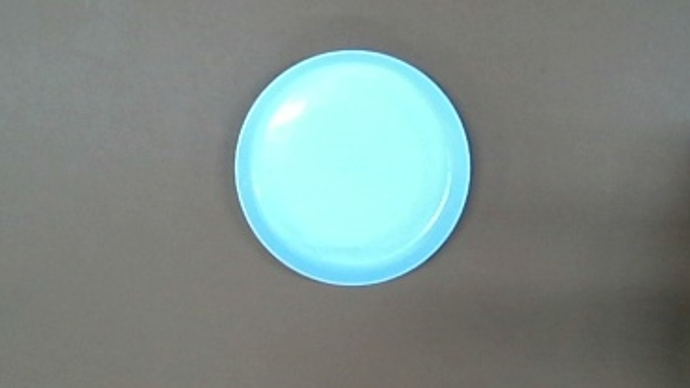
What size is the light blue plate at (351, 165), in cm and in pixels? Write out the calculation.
Actual size ≈ 18.5 cm
Edge pixels: (235, 167), (469, 167)
Size in pixels = 469 − 235 = 234 px
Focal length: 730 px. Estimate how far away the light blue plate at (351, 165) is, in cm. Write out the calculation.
Depth = focal length × actual size / size in pixels = 730 × 18.5 / 234 = 57.7 cm
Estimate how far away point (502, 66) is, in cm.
58.1
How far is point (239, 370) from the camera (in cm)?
60.4
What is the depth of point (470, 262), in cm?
59.6
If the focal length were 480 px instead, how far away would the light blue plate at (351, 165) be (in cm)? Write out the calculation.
Depth = focal length × actual size / size in pixels = 480 × 18.5 / 234 = 37.9 cm
